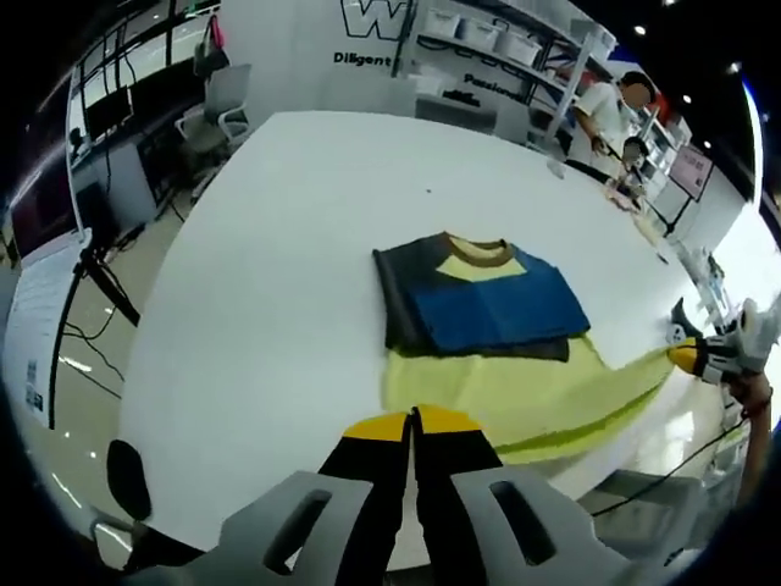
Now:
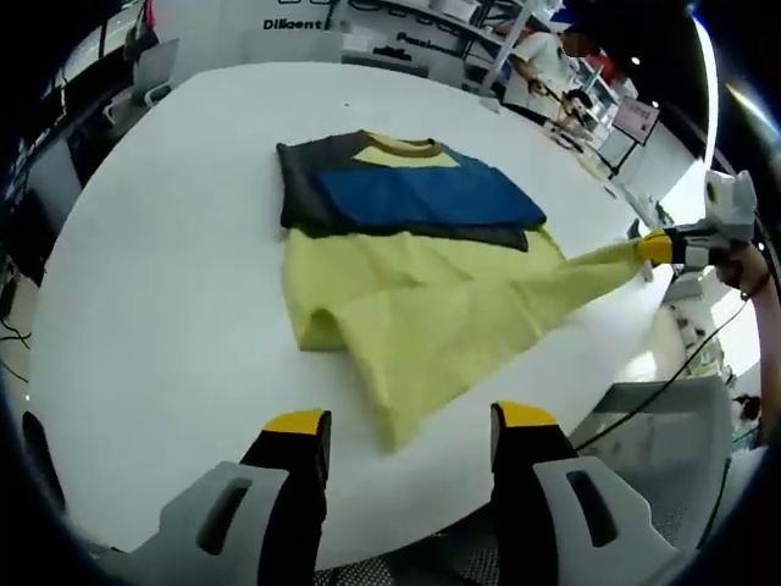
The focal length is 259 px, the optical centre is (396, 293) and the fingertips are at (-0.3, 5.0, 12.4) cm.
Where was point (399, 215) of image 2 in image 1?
[474, 338]
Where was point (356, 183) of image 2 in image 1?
[443, 304]
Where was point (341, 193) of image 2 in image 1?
[430, 316]
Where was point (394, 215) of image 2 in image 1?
[470, 339]
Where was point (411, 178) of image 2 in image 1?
[486, 294]
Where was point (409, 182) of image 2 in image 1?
[484, 299]
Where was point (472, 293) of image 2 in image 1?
[520, 412]
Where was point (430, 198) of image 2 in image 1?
[499, 316]
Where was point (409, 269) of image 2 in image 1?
[475, 387]
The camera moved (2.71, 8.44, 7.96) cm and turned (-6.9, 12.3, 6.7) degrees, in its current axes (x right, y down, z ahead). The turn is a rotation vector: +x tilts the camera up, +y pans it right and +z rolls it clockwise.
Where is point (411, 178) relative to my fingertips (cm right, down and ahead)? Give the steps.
Same point in image 1: (486, 294)
Lens distortion: too large to triangulate
Depth by eye ≈ 28.5 cm
Right of the camera ≈ 1.8 cm
Down from the camera ≈ -13.5 cm
Offset = (right, down, depth) - fingertips = (1.8, -13.5, 28.5) - (-0.3, 5.0, 12.4) = (2.1, -18.5, 16.1) cm
If I closed now, would that point be between the fingertips? no
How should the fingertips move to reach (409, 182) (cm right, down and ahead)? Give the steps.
Same point in image 1: (484, 299)
Lens distortion: too large to triangulate
Depth by eye ≈ 27.7 cm
Right of the camera ≈ 1.5 cm
Down from the camera ≈ -12.6 cm
Offset = (right, down, depth) - fingertips = (1.5, -12.6, 27.7) - (-0.3, 5.0, 12.4) = (1.8, -17.6, 15.3) cm
If I closed now, would that point be between the fingertips? no
